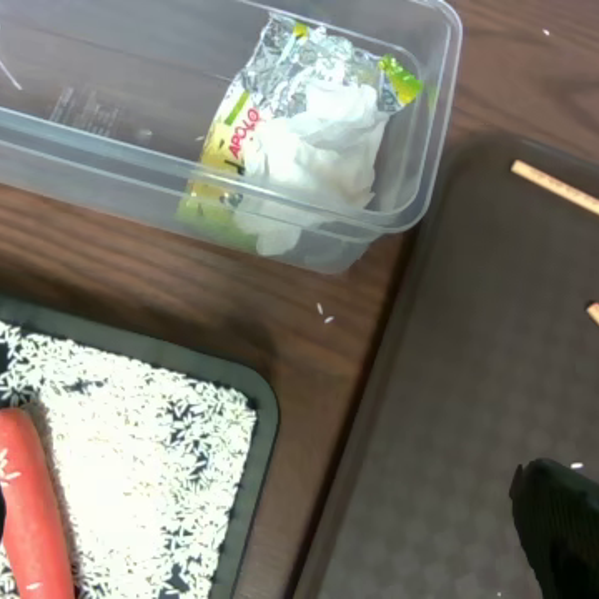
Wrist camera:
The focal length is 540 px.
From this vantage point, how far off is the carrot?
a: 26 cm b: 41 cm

a

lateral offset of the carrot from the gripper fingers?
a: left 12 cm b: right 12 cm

a

